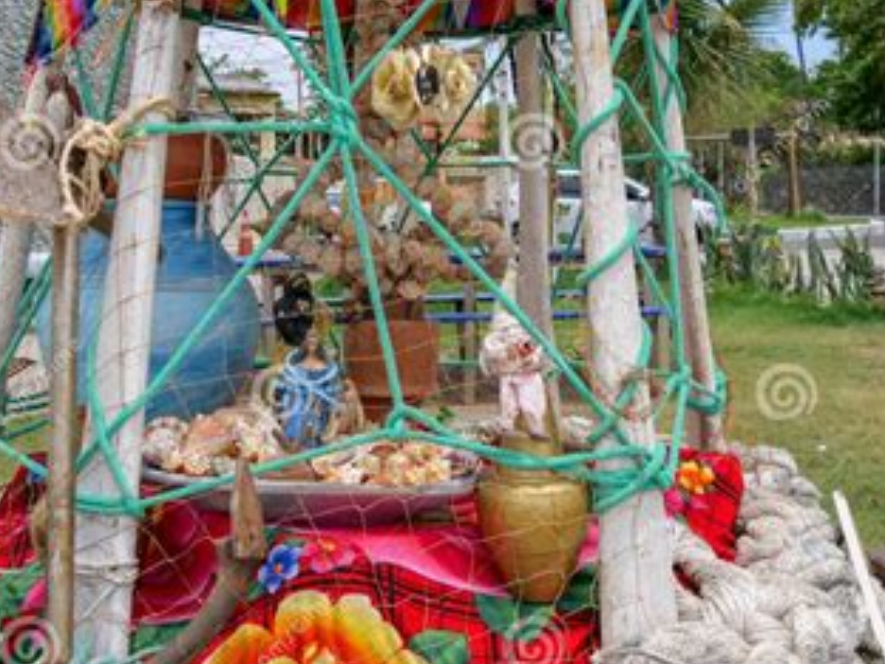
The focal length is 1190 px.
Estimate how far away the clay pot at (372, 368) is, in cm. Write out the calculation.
Endpoints: (374, 321), (374, 420)
True span ≈ 29.4 cm
Span in the image = 420 − 321 = 99 px
Depth = focal length × true span ÷ span in the image = 1190 × 29.4 ÷ 99 = 353.4 cm
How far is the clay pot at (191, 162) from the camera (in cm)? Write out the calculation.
Endpoints: (195, 132), (195, 201)
True span ≈ 19.9 cm
Span in the image = 201 − 132 = 69 px
Depth = focal length × true span ÷ span in the image = 1190 × 19.9 ÷ 69 = 343.2 cm
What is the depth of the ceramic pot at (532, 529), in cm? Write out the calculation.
Endpoints: (532, 437), (532, 603)
True span ≈ 38.0 cm
Span in the image = 603 − 437 = 166 px
Depth = focal length × true span ÷ span in the image = 1190 × 38.0 ÷ 166 = 272.4 cm
